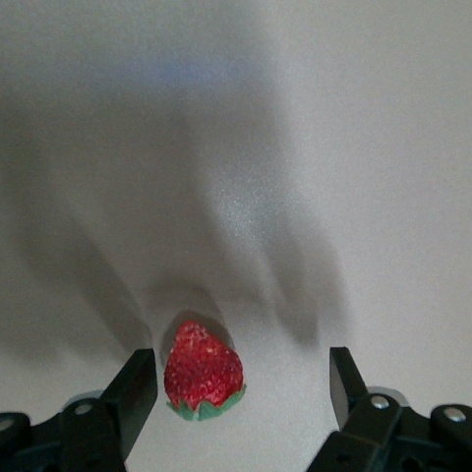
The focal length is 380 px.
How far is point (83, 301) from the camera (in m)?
0.147
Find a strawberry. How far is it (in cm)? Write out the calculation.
Location: (204, 379)
Endpoints: (172, 408), (224, 344)
Size in the image = √((224 - 172)² + (408 - 344)²) = 82 px
Real size ≈ 3.0 cm
Distance from the camera = focal length · real size / size in the image = 380 · 3.0 / 82 = 13.9 cm
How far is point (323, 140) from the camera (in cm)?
15.1
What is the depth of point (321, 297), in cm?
16.6
